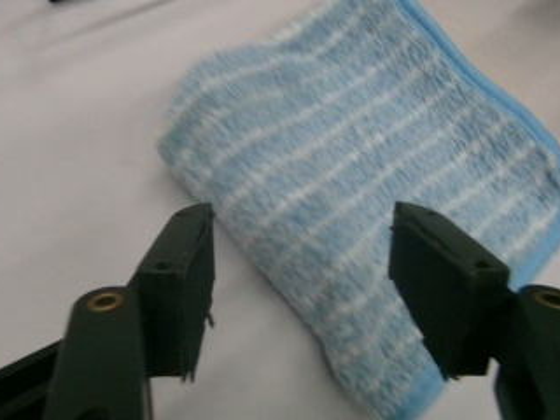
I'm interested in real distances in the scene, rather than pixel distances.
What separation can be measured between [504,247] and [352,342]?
0.08 metres

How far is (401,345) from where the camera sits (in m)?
0.14

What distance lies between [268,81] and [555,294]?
129mm

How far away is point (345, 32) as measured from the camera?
0.18 metres

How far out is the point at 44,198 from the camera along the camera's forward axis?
0.15m

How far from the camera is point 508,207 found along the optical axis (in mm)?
174

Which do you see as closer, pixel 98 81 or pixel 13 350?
pixel 13 350

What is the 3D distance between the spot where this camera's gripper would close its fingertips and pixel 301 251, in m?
0.03

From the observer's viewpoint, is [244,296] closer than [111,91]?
Yes

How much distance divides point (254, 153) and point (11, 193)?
0.329 feet

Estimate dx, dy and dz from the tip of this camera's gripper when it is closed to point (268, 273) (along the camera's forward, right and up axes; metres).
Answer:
(0.034, -0.009, -0.017)

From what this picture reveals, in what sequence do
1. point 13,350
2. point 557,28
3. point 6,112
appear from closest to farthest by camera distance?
point 13,350 → point 6,112 → point 557,28

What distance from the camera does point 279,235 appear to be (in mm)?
144

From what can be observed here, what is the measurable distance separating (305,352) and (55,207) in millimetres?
115

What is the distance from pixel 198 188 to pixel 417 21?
127 mm

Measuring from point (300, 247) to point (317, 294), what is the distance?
19 millimetres

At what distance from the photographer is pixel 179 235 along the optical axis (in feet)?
0.28

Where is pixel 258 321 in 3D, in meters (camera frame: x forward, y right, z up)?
(0.146, -0.009, -0.043)

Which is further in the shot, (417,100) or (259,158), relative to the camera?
(417,100)

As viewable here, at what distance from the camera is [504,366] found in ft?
0.23

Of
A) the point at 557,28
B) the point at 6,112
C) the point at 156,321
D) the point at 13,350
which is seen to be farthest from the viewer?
the point at 557,28

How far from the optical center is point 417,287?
91 mm

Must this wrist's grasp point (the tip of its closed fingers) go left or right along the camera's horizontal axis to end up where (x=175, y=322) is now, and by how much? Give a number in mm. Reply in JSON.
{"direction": "left", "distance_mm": 24}

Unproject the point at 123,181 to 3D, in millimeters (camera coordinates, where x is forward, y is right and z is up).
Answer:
(160, -67, 12)

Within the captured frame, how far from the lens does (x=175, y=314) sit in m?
0.07

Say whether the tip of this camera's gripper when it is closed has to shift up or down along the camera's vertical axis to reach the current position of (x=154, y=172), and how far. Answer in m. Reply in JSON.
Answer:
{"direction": "up", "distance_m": 0.024}

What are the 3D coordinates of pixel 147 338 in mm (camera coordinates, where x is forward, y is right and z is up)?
(70, -25, -24)
